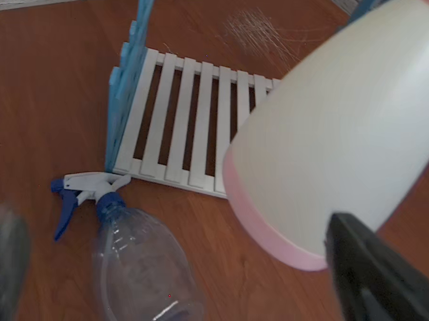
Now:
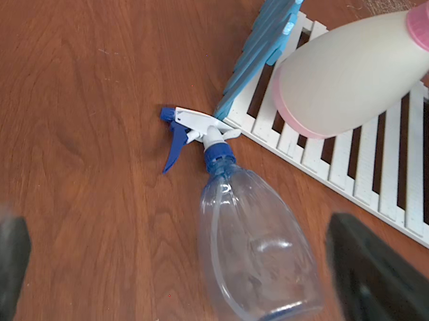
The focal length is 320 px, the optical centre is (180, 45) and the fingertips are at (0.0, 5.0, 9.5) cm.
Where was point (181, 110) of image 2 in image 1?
[70, 176]
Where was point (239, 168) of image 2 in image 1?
[127, 209]
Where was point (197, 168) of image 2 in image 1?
[93, 225]
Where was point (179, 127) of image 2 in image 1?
[69, 193]
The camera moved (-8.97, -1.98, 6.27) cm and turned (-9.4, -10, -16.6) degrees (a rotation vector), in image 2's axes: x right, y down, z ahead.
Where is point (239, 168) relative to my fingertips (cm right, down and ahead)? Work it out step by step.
Same point in image 1: (127, 209)
Lens distortion: small
With the camera's turn undone = (127, 209) rotated by (9.4, 10, 16.6) degrees = (151, 133)
Shift in x = 151 − 239 = -88 px
Pixels from centre = 151 − 180 = -29 px
Depth = (focal length × move right − pixels from centre × move ahead) / shift = (320 × (-8.97) − (-29) × 6.27) / (-88) = (-2870.4 − (-181.83)) / (-88) = -2688.57 / (-88) = 30.6 cm
Right of the camera ≈ 5.6 cm
Down from the camera ≈ 11.0 cm
Offset = (right, down, depth) − fingertips = (5.6, 11.0, 30.6) − (0.0, 5.0, 9.5) = (5.6, 6.0, 21.1) cm
Between the fingers? no
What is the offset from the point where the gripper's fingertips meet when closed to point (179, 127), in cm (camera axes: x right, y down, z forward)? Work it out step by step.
Same point in image 1: (69, 193)
Lens distortion: small
With the camera's turn undone = (69, 193) rotated by (9.4, 10, 16.6) degrees = (106, 102)
Shift in x = 106 − 179 = -73 px
Pixels from centre = 106 − 180 = -74 px
Depth = (focal length × move right − pixels from centre × move ahead) / shift = (320 × (-8.97) − (-74) × 6.27) / (-73) = (-2870.4 − (-463.98)) / (-73) = -2406.42 / (-73) = 33.0 cm
Right of the camera ≈ -0.1 cm
Down from the camera ≈ 7.9 cm
Offset = (right, down, depth) − fingertips = (-0.1, 7.9, 33.0) − (0.0, 5.0, 9.5) = (-0.1, 2.9, 23.5) cm
Between the fingers? no
